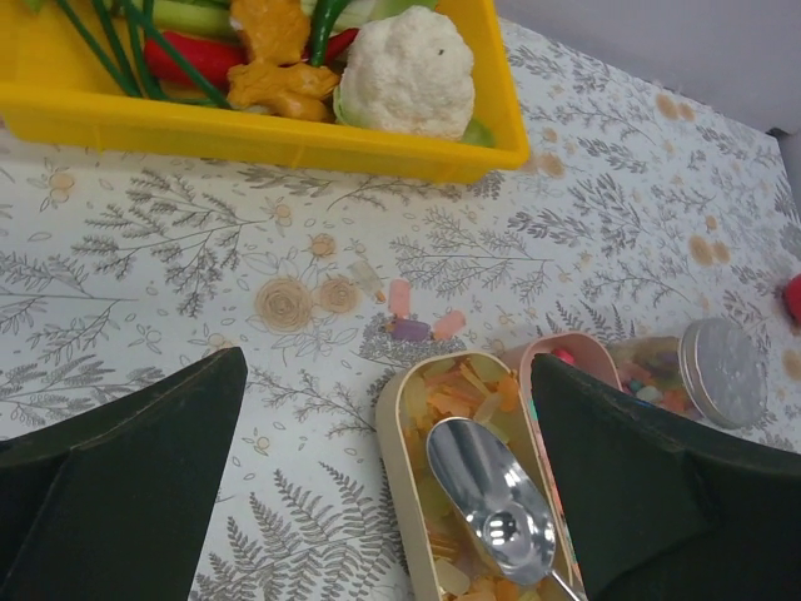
(1) Which way is the lid located at [719, 359] from the fingertips, left or right, and how far? Reply in plain English.
Solution: 24.7cm to the right.
(2) Please estimate how far the lid located at [719, 359] lies ahead of the gripper tips along its pointing axis. Reply in plain English.
Solution: About 12.1cm, forward only.
